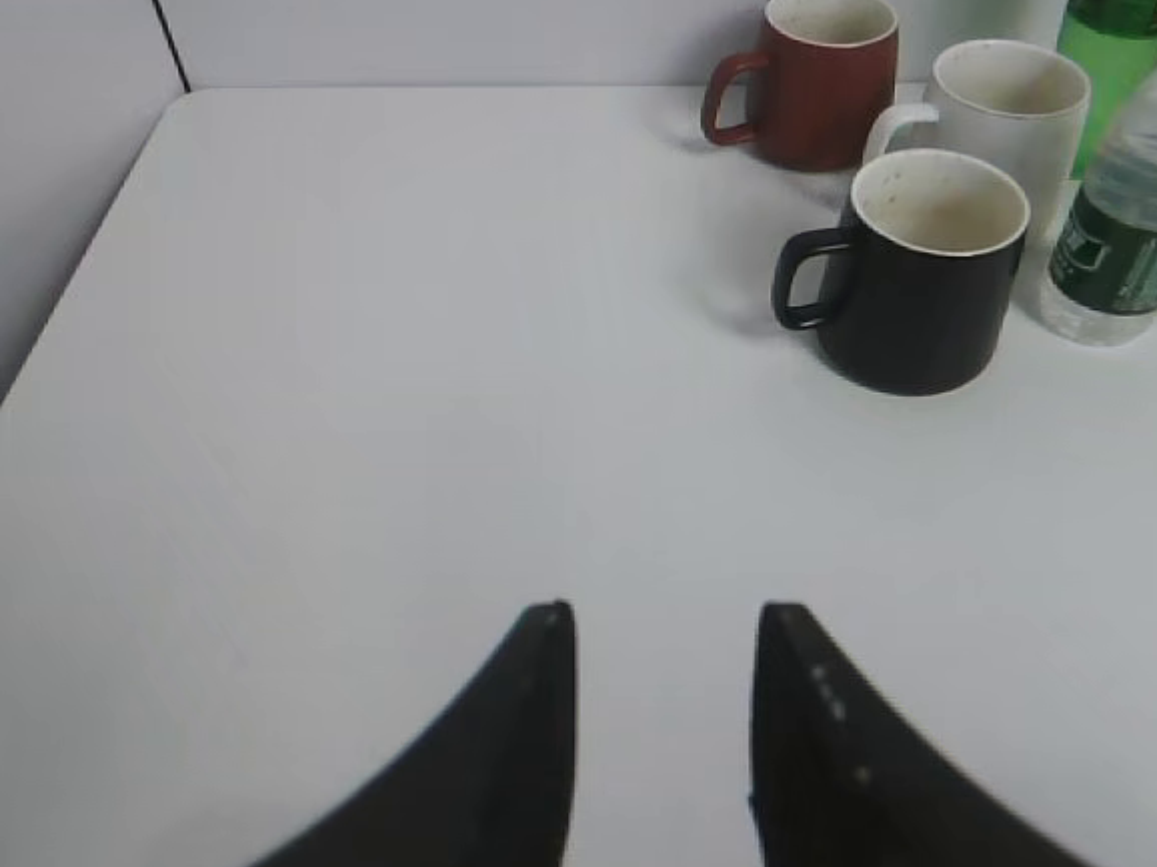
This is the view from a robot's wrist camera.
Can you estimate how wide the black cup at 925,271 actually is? Around 4.0 inches
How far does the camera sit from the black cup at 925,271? Around 17.0 inches
